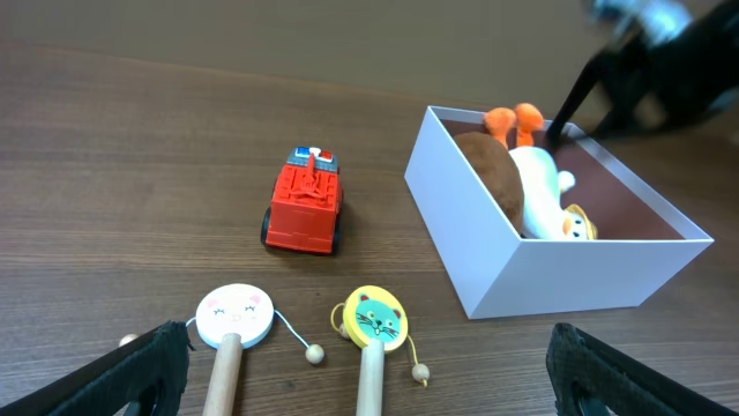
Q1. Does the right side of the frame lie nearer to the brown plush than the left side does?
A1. Yes

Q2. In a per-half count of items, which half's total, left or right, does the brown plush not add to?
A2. Left

